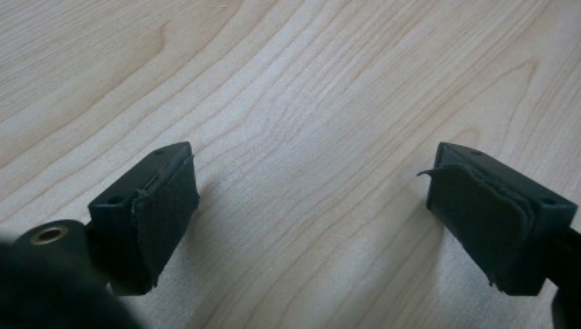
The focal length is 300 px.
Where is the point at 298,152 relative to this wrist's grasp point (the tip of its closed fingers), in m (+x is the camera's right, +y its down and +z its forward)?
(-0.007, -0.006, 0.001)

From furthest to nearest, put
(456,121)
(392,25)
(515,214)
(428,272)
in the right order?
1. (392,25)
2. (456,121)
3. (428,272)
4. (515,214)

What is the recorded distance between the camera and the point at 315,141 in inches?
4.49

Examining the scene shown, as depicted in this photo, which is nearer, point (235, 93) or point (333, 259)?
point (333, 259)

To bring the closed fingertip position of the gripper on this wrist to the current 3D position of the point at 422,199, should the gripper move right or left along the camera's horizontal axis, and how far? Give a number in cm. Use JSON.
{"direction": "right", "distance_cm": 3.7}

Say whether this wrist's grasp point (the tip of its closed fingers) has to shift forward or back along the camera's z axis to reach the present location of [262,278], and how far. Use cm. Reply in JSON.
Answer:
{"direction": "back", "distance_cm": 1.8}

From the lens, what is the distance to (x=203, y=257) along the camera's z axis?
0.097 meters

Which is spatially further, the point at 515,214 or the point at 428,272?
the point at 428,272

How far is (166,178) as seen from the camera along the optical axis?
0.078 m

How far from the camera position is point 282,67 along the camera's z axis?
130 mm

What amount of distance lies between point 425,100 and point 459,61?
0.095 ft

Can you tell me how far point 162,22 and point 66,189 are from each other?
8.7cm

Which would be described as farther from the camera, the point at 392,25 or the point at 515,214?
the point at 392,25

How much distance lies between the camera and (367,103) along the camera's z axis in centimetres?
12.1

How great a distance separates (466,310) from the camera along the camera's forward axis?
90 millimetres

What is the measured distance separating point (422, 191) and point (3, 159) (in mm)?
156

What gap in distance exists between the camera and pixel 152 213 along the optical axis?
0.071 m

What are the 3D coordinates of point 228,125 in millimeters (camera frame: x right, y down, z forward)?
(-25, -16, 117)

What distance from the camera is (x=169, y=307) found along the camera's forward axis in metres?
0.090

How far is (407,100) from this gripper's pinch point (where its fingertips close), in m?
0.049

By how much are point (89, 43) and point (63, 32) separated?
16 mm

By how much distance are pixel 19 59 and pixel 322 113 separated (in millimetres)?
137

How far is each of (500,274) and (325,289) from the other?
4.7 centimetres

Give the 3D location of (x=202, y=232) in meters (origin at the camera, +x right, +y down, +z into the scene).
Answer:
(-0.030, 0.023, 0.100)

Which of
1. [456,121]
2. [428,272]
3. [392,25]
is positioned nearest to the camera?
[428,272]

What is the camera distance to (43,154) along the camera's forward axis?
11.3cm

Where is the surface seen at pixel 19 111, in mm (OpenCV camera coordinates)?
(-111, -22, 121)
